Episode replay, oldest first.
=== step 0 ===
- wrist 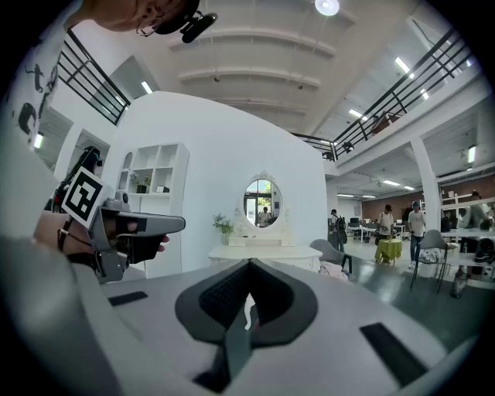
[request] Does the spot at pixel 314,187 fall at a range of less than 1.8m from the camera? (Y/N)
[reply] Y.
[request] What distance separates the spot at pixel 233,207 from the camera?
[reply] 1.28m.
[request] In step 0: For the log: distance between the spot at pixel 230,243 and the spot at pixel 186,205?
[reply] 0.67m.
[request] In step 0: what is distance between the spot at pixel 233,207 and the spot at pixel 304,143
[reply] 1.31m.
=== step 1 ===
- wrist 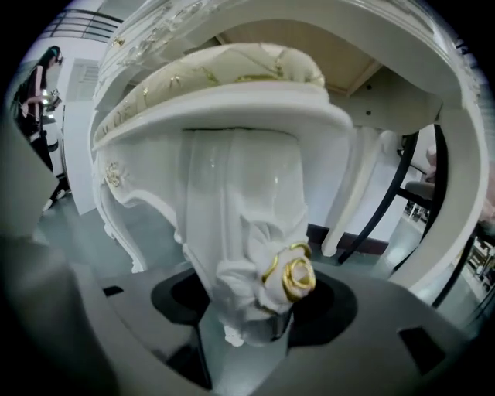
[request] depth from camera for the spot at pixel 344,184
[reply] 0.40m.
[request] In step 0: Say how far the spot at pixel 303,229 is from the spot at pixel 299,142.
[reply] 1.16m.
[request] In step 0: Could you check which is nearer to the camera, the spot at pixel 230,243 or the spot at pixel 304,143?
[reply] The spot at pixel 230,243.
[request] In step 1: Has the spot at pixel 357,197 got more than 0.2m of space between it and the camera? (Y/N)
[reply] Y.
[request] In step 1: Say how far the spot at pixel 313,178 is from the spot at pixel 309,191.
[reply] 0.07m.
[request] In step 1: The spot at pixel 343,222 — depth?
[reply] 0.42m.
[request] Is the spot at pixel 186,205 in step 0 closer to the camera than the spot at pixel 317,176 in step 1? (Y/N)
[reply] N.
